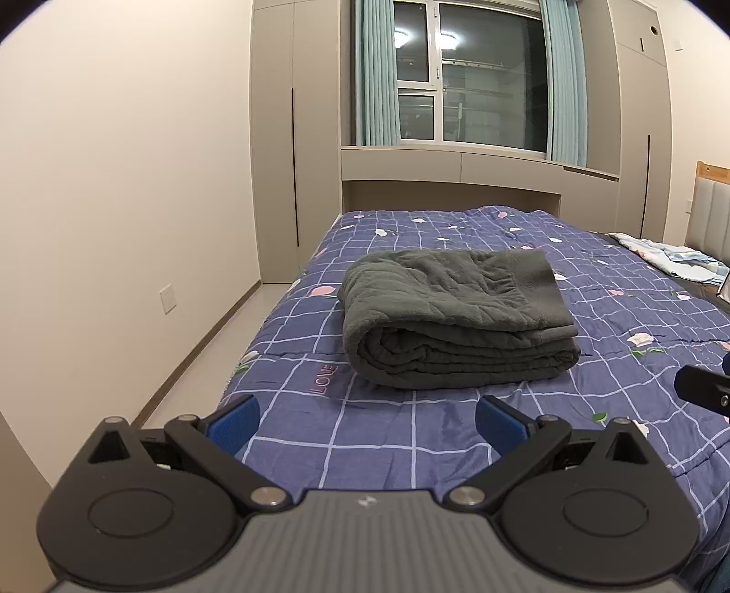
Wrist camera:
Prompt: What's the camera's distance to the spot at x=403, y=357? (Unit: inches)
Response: About 12.6 in.

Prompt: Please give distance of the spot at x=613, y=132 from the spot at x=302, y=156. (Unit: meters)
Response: They're about 2.060 m apart.

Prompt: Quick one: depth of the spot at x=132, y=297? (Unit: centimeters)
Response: Somewhere near 91.3 cm.

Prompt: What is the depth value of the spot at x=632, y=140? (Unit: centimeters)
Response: The spot at x=632, y=140 sits about 149.4 cm away.

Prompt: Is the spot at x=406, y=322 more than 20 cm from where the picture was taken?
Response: Yes.

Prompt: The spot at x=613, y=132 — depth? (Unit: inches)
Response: It's about 62.0 in away.

